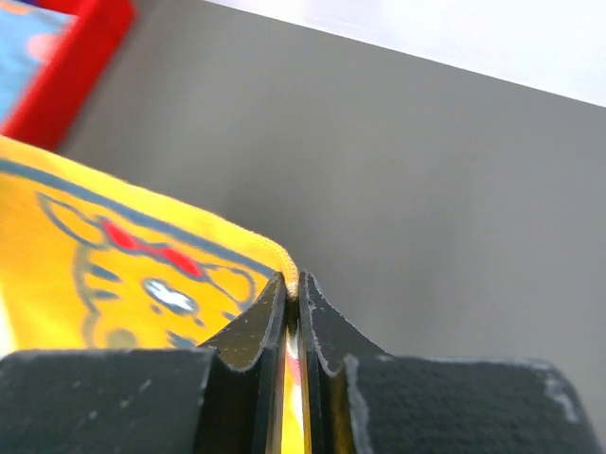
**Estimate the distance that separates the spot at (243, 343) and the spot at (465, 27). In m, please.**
Best guess: 0.44 meters.

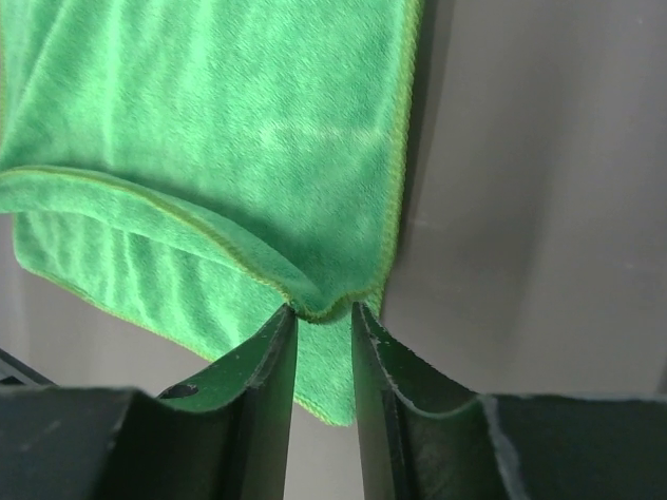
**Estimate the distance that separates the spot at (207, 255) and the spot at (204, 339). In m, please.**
Best guess: 0.05 meters.

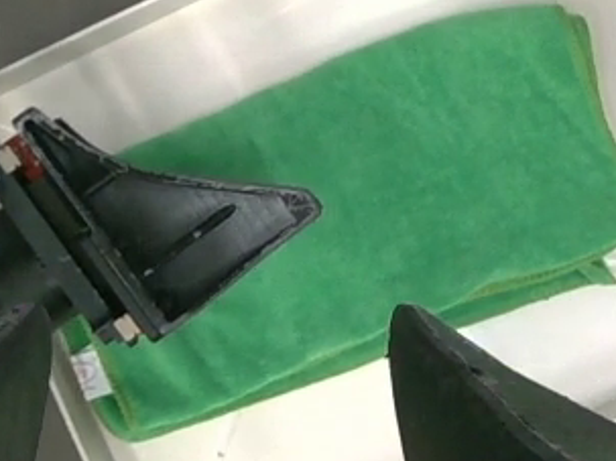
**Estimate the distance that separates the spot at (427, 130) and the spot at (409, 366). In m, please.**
Best guess: 0.30 meters.

